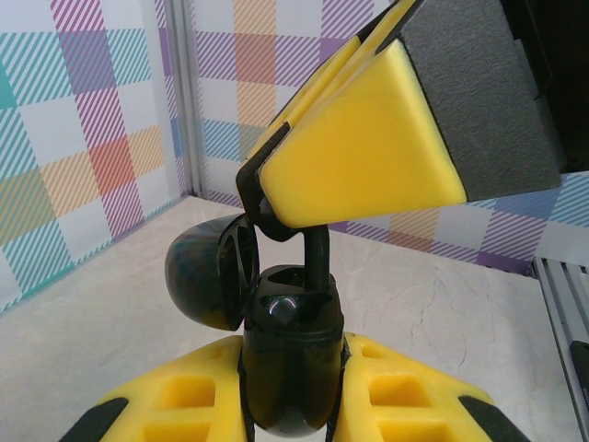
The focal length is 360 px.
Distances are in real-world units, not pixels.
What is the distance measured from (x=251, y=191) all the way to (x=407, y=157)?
3.9cm

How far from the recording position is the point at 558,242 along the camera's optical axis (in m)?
0.633

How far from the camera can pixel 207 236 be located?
0.070 m

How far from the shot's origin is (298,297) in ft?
0.255

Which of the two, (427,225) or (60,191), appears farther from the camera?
(427,225)

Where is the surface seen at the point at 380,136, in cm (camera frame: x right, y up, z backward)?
(1.7, 1.6, -6.8)

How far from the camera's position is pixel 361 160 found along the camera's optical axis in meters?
0.070

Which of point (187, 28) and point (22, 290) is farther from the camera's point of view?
point (187, 28)

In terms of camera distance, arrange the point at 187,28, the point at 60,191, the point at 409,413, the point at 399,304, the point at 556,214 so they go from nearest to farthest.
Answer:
the point at 409,413 → the point at 399,304 → the point at 60,191 → the point at 556,214 → the point at 187,28

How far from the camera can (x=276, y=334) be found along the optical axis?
63mm

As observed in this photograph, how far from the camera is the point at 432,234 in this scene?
72.0 centimetres

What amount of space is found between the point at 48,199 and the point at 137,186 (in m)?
0.190

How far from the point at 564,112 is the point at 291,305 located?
0.085 metres

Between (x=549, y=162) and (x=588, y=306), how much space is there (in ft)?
2.058

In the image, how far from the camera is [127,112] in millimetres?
669

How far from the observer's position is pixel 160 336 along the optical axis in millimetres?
473

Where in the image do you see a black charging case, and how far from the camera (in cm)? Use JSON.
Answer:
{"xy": [290, 368], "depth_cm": 6.3}

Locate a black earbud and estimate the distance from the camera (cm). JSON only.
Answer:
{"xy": [317, 247], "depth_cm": 8.4}

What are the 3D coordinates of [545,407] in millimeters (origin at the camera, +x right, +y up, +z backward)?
(285, -206, -399)
